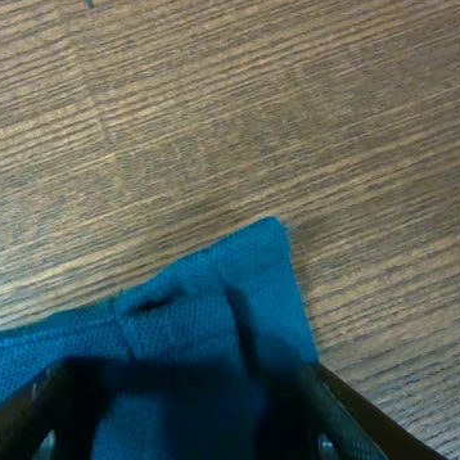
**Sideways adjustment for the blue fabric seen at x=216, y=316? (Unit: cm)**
0.6 cm to the right

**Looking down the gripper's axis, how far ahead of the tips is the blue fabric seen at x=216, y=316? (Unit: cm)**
1.4 cm

